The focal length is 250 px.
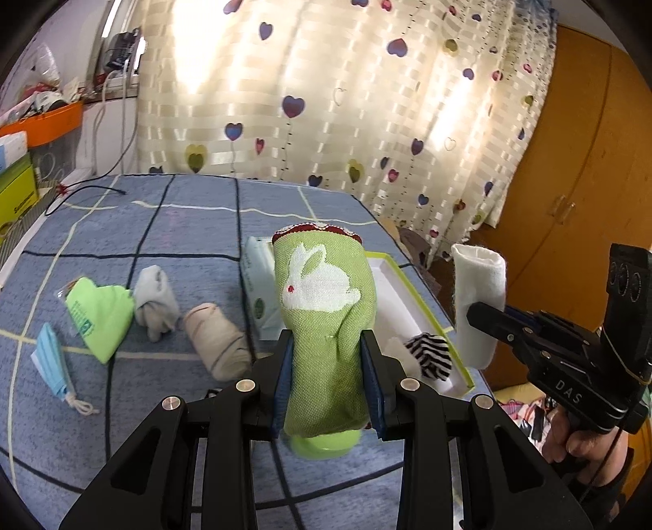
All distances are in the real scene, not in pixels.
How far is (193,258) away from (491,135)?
1.044 metres

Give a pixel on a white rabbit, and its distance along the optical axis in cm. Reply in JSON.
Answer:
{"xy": [323, 305], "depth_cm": 11.6}

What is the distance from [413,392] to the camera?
7.3cm

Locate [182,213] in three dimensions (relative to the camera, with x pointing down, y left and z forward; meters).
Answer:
(-0.110, 0.262, 0.401)

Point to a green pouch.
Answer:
[102, 314]

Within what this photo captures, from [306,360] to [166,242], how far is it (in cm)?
33.9

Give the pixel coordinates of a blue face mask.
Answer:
(53,363)

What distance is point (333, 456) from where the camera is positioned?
6.76 inches

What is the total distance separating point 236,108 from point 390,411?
0.640 m

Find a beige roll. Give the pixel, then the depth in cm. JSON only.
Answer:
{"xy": [218, 343], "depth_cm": 21.1}

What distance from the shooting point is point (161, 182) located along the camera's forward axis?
17.83 inches

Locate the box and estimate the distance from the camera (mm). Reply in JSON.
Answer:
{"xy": [395, 305], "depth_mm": 401}

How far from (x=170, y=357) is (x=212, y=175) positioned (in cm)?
48.6

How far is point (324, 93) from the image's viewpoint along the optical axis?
1.737 feet

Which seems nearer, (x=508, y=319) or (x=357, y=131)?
(x=508, y=319)

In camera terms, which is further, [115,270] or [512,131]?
[512,131]

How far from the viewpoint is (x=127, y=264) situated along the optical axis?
0.274 meters

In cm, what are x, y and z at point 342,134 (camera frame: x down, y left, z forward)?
(-39.9, -5.2, 64.0)

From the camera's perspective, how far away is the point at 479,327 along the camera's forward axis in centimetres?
15.3

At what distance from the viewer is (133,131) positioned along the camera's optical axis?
45.3 centimetres

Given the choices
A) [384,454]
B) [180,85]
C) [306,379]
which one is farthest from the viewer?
[180,85]

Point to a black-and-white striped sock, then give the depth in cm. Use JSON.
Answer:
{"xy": [430, 355], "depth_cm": 29.0}

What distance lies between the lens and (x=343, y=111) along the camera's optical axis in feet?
1.905
